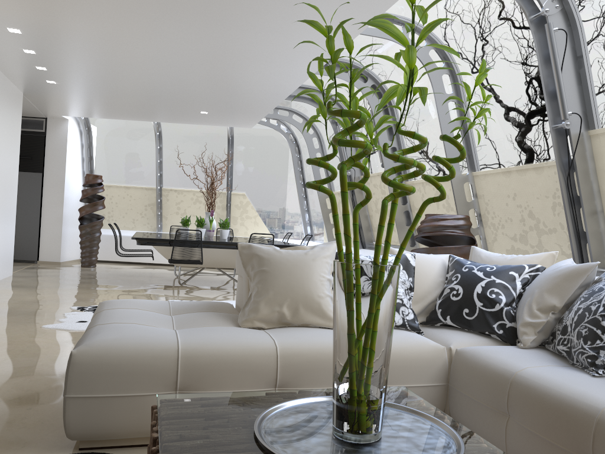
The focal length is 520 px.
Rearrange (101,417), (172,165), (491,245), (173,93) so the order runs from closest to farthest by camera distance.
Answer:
1. (101,417)
2. (491,245)
3. (173,93)
4. (172,165)

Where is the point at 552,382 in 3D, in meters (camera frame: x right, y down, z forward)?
(1.02, 0.63, 2.13)

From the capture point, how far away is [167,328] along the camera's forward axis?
9.17ft

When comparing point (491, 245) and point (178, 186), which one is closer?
point (491, 245)

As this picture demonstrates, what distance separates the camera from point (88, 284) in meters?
7.81

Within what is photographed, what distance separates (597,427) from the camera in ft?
6.05

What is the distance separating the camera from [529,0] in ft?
13.4

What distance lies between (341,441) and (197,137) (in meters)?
10.5

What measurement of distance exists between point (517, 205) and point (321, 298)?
3042 millimetres

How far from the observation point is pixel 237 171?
38.3 feet

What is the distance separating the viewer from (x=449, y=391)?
107 inches

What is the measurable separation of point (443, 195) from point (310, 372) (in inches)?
52.6

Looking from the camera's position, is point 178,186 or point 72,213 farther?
point 178,186

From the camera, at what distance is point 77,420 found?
2224 millimetres

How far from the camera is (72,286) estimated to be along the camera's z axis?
294 inches

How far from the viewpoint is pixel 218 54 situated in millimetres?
5852

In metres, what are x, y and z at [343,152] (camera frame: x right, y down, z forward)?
(0.66, -1.20, 8.44)

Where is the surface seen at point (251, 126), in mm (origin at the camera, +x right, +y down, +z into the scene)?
(-965, -1925, 10013)

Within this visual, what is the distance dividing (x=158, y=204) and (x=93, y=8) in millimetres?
7188

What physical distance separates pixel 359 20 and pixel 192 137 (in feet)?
24.1

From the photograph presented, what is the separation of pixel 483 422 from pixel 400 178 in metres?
1.40

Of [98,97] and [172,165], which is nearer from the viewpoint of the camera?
[98,97]

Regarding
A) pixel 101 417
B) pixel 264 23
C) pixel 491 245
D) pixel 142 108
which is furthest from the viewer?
pixel 142 108
